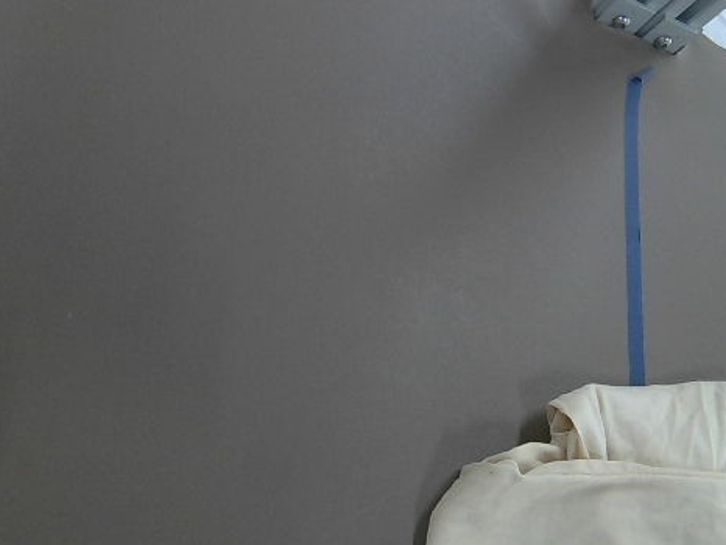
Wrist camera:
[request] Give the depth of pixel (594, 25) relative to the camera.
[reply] about 42.9 centimeters
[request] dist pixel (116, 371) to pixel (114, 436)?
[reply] about 2.3 centimeters
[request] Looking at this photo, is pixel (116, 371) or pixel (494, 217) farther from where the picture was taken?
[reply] pixel (494, 217)
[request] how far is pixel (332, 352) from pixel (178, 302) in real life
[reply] about 6.4 centimeters
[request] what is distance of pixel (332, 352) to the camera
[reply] about 29.9 centimeters
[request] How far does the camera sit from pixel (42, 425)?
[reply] about 25.2 centimeters
